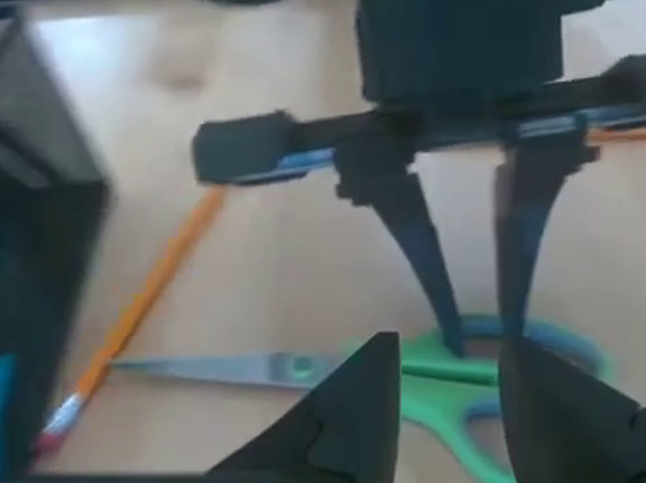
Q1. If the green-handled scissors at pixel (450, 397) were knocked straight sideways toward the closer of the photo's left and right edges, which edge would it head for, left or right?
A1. right

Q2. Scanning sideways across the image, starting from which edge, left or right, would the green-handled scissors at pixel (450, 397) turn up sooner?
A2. right

